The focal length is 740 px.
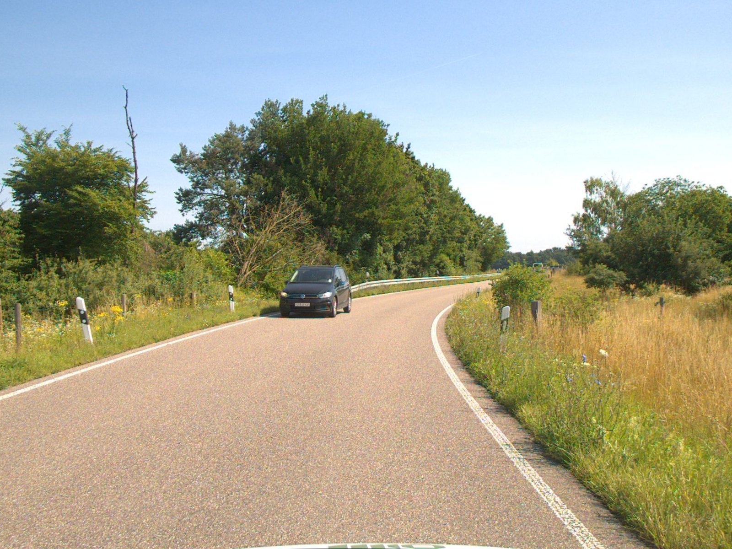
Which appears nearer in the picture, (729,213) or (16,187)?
(16,187)

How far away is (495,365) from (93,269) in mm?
20387

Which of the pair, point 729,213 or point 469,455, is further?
point 729,213

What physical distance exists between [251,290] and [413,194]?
69.8ft

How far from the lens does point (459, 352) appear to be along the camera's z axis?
1383 cm

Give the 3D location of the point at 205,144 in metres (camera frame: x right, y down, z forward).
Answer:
(-10.73, -8.25, 48.96)

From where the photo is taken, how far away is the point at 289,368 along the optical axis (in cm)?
1132

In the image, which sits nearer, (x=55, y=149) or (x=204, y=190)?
(x=55, y=149)

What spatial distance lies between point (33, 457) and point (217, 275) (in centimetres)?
2698

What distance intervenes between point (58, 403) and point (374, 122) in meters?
52.3

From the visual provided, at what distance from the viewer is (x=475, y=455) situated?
242 inches

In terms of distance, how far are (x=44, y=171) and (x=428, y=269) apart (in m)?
51.1

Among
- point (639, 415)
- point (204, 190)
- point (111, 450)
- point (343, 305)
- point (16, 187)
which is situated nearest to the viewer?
point (111, 450)

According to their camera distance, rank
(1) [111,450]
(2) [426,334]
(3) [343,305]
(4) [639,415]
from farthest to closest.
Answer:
1. (3) [343,305]
2. (2) [426,334]
3. (4) [639,415]
4. (1) [111,450]

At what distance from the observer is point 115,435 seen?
257 inches

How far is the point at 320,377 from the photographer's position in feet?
34.1

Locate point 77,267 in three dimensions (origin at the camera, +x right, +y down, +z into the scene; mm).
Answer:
(-10669, -234, 27079)

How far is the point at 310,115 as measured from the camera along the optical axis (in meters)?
49.0

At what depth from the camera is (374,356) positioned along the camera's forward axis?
13.1m

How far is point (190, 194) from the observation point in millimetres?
49134

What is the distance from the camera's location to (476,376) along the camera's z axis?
35.2 ft

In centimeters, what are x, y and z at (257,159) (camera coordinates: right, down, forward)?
(-797, -807, 5421)

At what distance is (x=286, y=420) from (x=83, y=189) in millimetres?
22905
